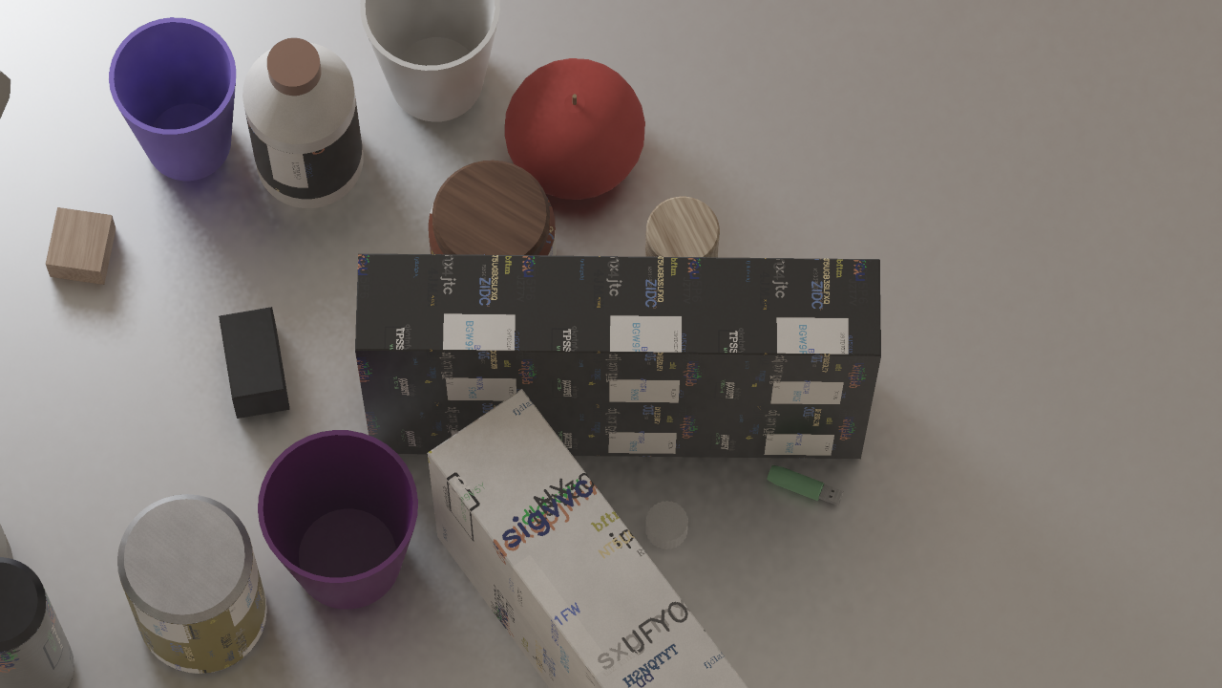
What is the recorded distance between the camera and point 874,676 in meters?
2.30

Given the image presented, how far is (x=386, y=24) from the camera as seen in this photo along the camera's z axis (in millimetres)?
2386

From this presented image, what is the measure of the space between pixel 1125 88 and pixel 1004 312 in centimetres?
16.3

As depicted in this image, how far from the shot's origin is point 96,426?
235.2 cm

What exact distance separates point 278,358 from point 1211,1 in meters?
0.61

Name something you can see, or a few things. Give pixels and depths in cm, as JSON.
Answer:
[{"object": "can", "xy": [193, 583], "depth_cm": 220.6}, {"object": "plug", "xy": [804, 484], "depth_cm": 232.9}]

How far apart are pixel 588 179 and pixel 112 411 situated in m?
0.31

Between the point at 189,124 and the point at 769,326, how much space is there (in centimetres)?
42.3

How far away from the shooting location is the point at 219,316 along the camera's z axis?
234.0 centimetres

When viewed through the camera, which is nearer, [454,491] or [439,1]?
[454,491]

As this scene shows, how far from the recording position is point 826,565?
232.6 cm

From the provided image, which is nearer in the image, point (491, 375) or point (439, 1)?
point (491, 375)

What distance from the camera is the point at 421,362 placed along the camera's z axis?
2.20 metres

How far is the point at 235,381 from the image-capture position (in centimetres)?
232.5

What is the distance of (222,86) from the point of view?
2371 millimetres

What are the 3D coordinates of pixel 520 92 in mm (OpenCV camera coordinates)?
(-53, -146, 2359)

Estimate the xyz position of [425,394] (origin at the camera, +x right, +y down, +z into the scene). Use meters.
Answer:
(-0.103, 0.028, 2.247)
